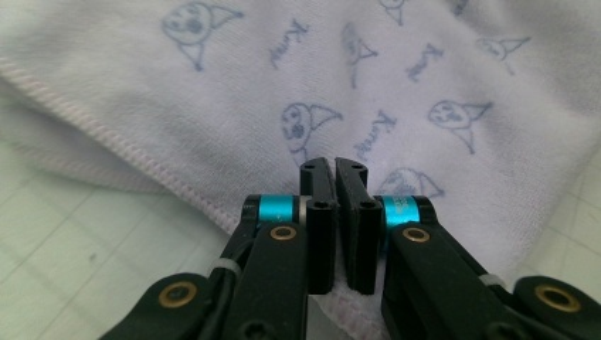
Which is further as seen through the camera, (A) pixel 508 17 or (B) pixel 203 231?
(A) pixel 508 17

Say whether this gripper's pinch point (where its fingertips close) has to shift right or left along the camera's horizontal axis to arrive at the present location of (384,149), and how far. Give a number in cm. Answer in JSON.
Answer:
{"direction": "right", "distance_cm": 2.2}

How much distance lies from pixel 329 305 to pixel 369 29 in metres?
0.134

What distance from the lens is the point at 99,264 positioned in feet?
0.357

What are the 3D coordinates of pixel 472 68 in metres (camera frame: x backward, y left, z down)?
(-0.143, -0.081, -0.048)

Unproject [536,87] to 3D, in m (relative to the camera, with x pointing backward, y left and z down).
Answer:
(-0.139, -0.107, -0.038)

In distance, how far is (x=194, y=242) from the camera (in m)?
0.113

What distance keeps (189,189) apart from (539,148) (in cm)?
12.9

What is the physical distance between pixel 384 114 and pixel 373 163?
0.028m

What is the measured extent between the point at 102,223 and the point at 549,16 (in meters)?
0.230

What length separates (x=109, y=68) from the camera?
0.346 feet

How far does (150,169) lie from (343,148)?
0.215 feet

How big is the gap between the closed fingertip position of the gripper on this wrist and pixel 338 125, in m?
0.026

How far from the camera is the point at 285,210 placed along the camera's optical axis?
0.269 ft

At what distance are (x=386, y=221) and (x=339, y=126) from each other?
0.166 ft

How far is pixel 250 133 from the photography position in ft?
0.349

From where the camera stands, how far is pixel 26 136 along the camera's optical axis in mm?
99

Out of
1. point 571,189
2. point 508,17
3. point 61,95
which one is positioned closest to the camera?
point 61,95

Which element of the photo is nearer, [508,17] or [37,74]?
[37,74]

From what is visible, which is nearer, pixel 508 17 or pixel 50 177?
pixel 50 177

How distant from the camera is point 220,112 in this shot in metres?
0.106

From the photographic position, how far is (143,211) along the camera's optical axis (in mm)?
117

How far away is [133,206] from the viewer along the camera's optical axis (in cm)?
11.8

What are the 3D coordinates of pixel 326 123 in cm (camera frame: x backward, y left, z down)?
(-11.8, -1.0, -1.8)

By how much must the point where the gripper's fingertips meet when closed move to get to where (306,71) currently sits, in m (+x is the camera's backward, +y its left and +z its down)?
(-0.015, 0.007, -0.049)

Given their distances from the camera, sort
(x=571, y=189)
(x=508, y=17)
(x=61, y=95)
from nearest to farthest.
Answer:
(x=61, y=95)
(x=571, y=189)
(x=508, y=17)

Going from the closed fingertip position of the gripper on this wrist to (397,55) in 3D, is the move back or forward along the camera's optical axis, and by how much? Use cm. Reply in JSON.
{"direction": "forward", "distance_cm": 3.6}
